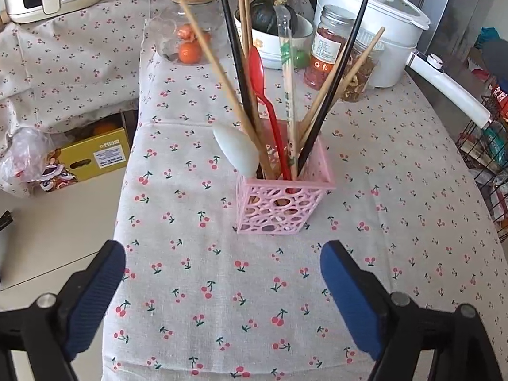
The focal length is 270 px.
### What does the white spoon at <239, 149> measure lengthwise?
~4.5cm.

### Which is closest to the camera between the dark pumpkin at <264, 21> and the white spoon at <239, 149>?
The white spoon.

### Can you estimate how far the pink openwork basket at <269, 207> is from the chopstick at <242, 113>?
~8.6cm.

